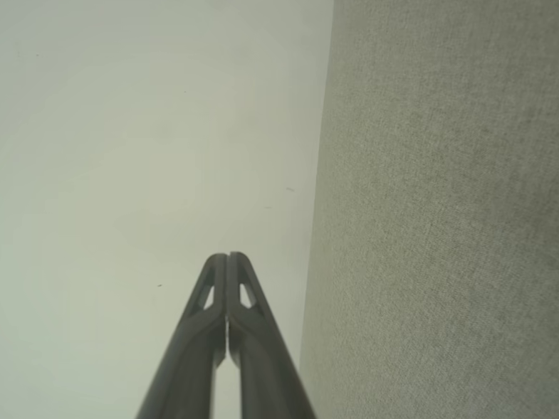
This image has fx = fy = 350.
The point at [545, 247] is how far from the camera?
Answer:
Roughly 14.7 centimetres
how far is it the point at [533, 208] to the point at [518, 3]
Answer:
Roughly 8.7 centimetres
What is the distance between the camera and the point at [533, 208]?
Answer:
Roughly 15.3 centimetres
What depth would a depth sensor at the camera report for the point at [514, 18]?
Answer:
Roughly 16.6 centimetres
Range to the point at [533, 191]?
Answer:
Roughly 15.4 centimetres
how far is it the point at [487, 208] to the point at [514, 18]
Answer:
Roughly 8.2 centimetres
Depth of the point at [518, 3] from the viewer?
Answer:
Roughly 16.4 centimetres
